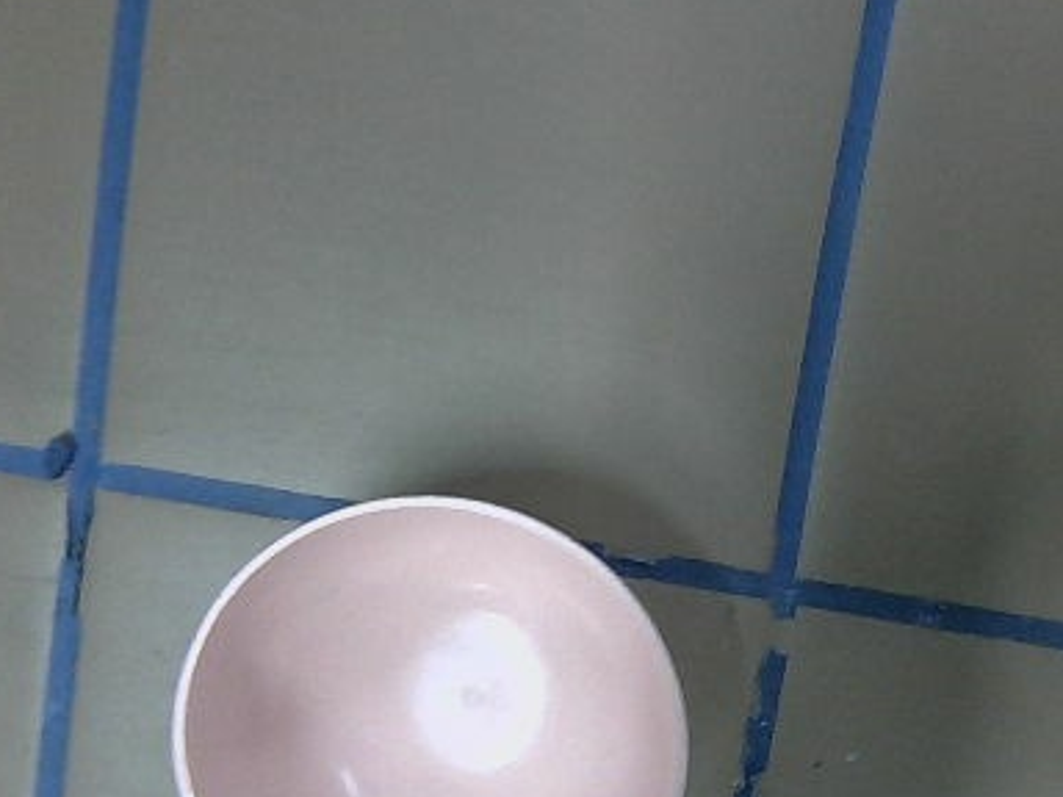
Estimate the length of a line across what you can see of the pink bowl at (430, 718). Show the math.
Actual size: about 14.6 cm
Edges: (175, 741), (685, 741)
Size in pixels = 685 - 175 = 510 px
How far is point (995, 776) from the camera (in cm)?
45.1
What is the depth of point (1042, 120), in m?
0.43
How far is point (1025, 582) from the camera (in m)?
0.44
